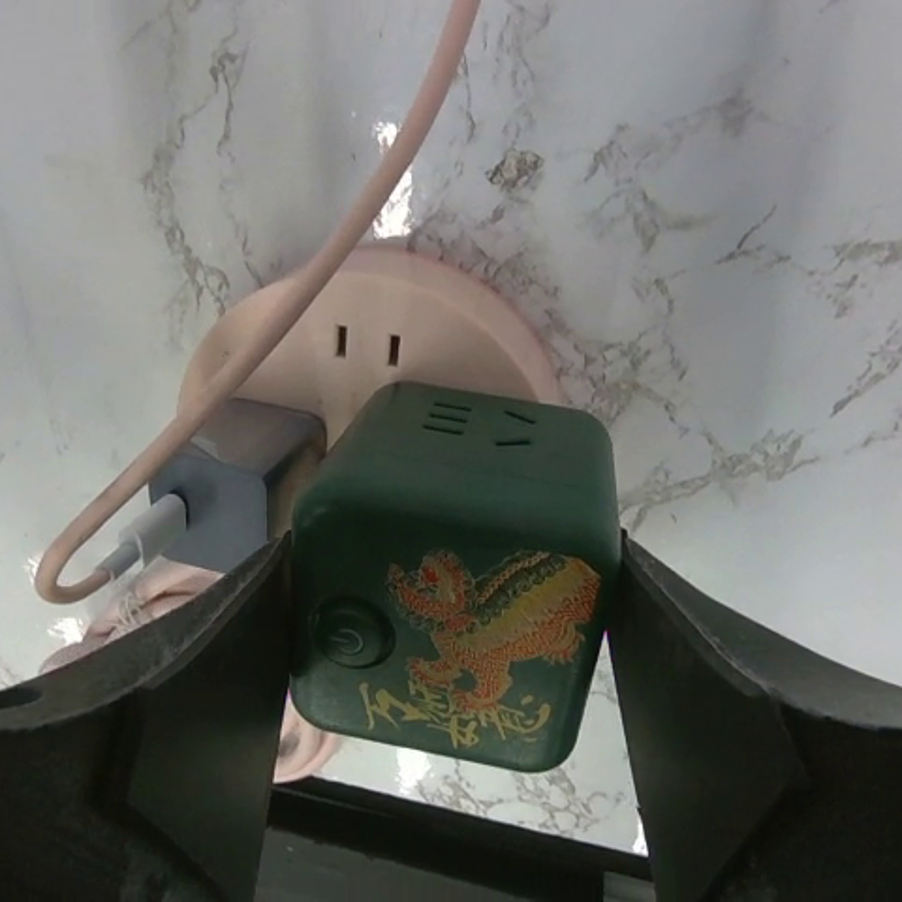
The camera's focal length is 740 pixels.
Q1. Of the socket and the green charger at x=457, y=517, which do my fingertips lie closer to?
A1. the green charger

